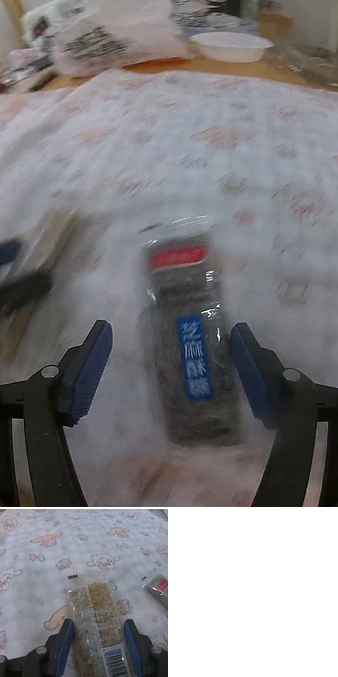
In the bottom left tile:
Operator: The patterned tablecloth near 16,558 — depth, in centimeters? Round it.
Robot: 18 centimeters
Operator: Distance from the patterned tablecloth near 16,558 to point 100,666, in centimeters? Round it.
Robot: 16 centimeters
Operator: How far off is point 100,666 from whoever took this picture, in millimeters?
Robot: 106 millimeters
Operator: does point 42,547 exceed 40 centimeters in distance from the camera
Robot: no
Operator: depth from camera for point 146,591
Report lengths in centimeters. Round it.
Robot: 17 centimeters
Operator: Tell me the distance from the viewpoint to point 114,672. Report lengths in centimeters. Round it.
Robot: 10 centimeters
